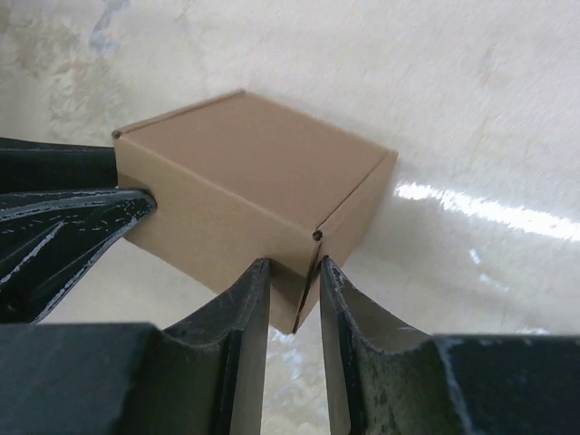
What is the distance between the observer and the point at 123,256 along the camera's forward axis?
1.001 feet

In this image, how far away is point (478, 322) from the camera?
0.22 metres

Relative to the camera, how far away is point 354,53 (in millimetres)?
239

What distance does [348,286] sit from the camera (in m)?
0.11

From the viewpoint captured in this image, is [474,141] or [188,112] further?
[474,141]

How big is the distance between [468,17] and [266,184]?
0.566 ft

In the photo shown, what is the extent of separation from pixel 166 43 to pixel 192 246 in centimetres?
20.4

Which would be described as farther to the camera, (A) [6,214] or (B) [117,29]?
(B) [117,29]

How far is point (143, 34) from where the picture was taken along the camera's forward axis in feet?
0.96

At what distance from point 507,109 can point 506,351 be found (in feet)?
0.73

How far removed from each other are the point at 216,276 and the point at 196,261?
1.3 cm

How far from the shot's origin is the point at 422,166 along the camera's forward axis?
227 mm

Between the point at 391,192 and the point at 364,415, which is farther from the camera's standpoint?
the point at 391,192

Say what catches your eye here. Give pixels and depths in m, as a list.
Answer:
- box [245,172]: 0.159 m

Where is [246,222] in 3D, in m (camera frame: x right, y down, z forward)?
(-0.021, 0.000, 0.148)

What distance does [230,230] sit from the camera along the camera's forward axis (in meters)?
0.15

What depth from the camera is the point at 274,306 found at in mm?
163

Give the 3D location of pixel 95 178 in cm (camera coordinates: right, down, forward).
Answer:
(-10.0, -2.2, 17.6)
